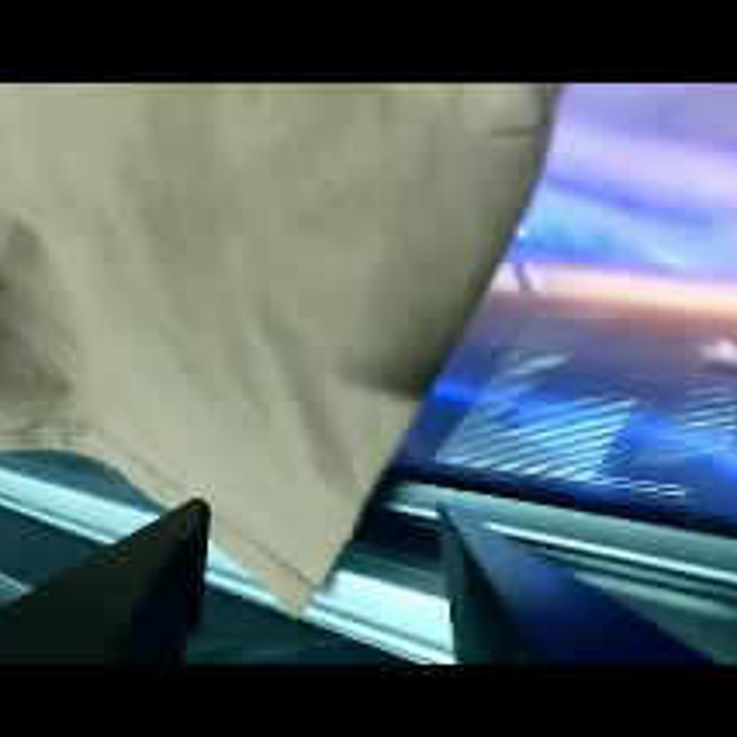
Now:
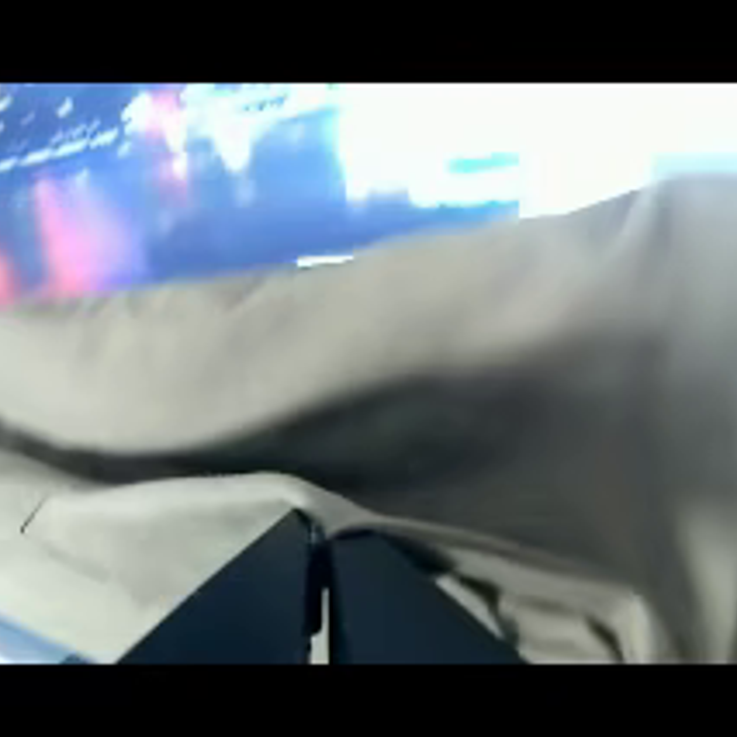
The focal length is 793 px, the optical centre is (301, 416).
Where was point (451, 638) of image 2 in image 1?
on the gripper
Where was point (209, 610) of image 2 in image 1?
on the gripper
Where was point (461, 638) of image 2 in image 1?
on the gripper
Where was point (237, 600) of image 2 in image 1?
on the gripper
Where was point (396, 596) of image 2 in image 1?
on the gripper
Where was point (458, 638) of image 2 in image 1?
on the gripper
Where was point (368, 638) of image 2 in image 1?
on the gripper
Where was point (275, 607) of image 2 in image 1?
on the gripper
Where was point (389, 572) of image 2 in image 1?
on the gripper
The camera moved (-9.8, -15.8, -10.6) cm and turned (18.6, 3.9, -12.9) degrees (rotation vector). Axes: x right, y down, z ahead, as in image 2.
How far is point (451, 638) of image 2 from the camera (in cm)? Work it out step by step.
In image 1: it moves with the camera, so can't triangulate
Depth ~ 10.6 cm
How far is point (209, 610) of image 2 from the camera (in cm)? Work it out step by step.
In image 1: it moves with the camera, so can't triangulate
Depth ~ 11.3 cm
